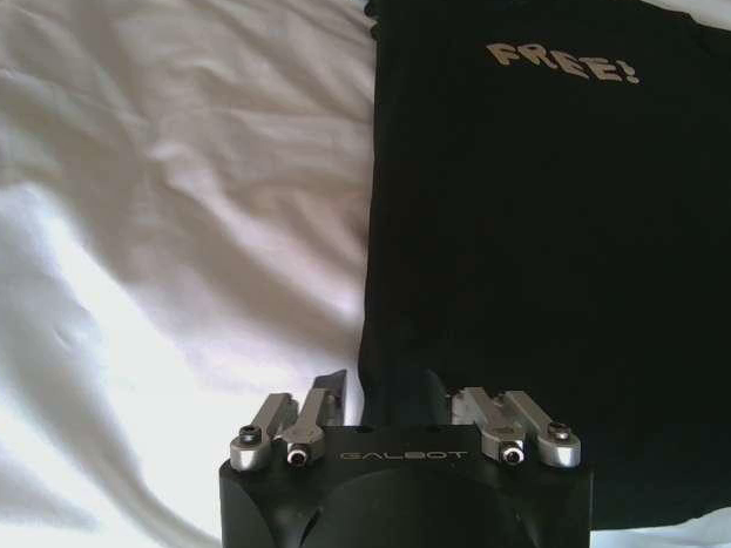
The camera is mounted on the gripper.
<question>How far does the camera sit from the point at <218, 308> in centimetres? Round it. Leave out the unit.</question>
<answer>26</answer>
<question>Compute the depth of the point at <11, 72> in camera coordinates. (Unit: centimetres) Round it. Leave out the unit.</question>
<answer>34</answer>
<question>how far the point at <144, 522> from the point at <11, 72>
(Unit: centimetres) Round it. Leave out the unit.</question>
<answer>33</answer>
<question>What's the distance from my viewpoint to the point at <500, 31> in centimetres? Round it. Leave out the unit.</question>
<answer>53</answer>
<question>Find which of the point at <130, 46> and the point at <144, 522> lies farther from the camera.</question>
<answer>point at <130, 46></answer>
